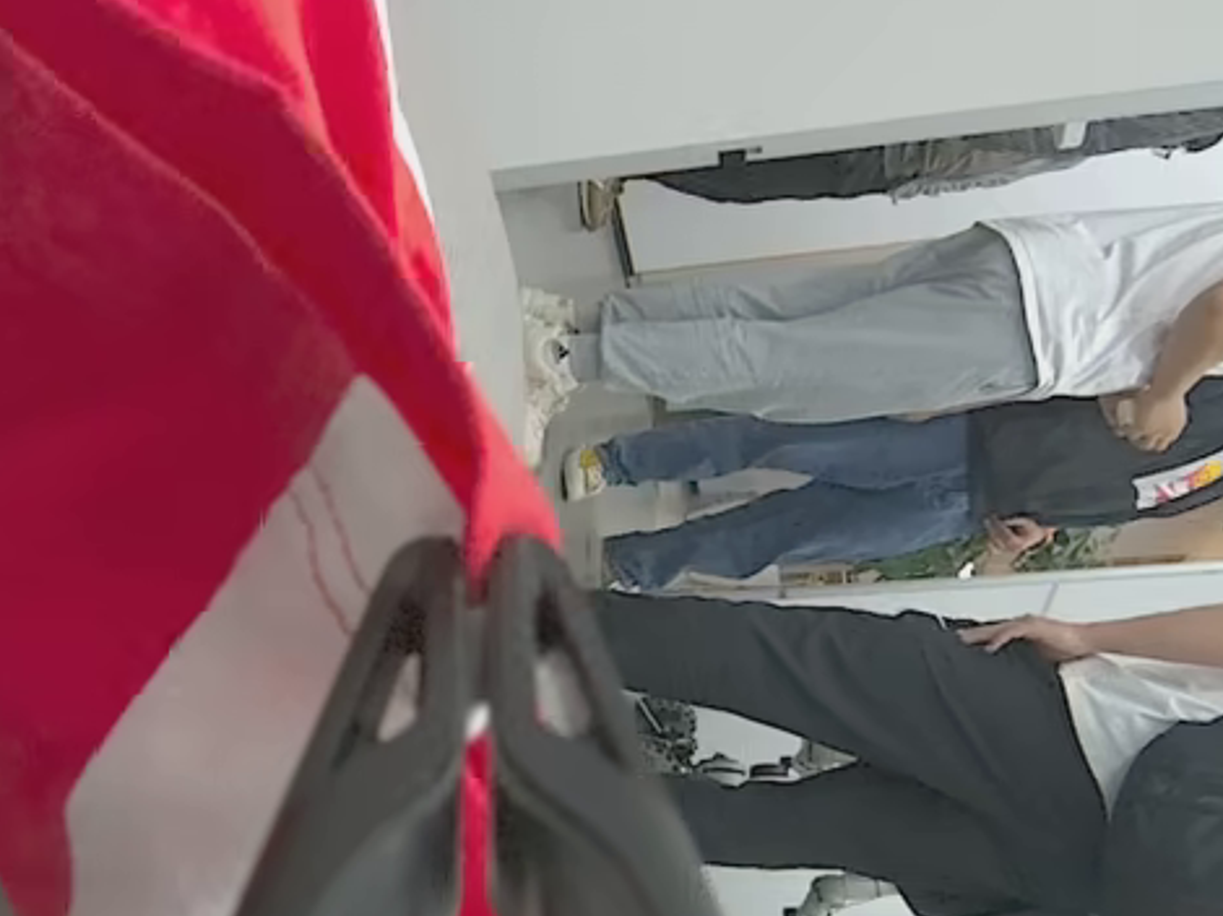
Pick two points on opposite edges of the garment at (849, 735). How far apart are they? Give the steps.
Real size ≈ 34.4 cm
Endpoints: (839, 867), (859, 613)
Size in pixels = √((859 - 839)² + (867 - 613)²) = 255 px
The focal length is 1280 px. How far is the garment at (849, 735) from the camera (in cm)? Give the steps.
Distance from the camera = focal length · real size / size in pixels = 1280 · 34.4 / 255 = 172.7 cm
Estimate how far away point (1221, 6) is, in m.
0.784
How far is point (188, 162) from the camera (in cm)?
13.3
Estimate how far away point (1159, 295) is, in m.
1.754
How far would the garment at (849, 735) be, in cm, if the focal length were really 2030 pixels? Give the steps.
Distance from the camera = focal length · real size / size in pixels = 2030 · 34.4 / 255 = 273.9 cm
